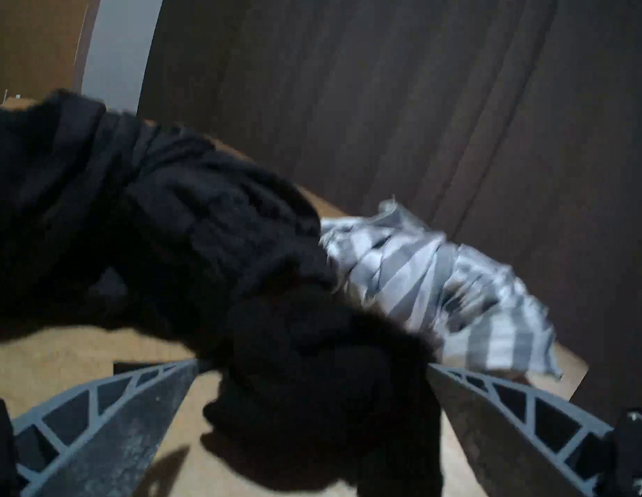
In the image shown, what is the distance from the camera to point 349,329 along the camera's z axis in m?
0.127

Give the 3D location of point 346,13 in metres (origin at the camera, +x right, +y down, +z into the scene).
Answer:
(0.105, -0.955, 1.329)

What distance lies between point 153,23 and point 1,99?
3.058 feet

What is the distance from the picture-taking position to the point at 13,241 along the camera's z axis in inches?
5.14

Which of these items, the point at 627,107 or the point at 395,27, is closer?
the point at 627,107

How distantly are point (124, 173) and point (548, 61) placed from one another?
42.62 inches

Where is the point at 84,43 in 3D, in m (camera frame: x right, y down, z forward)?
(-0.876, -0.776, 1.115)

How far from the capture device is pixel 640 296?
69.5 centimetres

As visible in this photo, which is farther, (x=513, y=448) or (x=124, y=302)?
(x=124, y=302)

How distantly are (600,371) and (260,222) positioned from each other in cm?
98.4

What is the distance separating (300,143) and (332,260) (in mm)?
1334

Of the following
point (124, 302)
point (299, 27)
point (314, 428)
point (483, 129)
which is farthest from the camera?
point (299, 27)

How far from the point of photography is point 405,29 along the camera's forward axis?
113.4 cm

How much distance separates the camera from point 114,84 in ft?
3.790

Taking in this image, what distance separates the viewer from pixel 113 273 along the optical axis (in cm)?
17.2

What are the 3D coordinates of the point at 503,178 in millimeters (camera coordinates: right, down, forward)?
(505, -197, 922)

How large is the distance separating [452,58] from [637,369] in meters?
1.002

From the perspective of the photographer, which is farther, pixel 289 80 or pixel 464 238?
pixel 289 80

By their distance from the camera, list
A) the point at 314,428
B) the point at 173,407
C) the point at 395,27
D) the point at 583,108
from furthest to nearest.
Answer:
1. the point at 395,27
2. the point at 583,108
3. the point at 314,428
4. the point at 173,407

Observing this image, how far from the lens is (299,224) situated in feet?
0.814

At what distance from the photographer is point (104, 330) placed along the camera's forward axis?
17.0cm

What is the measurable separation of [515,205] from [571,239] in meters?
0.169

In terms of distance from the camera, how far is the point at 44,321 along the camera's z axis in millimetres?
158
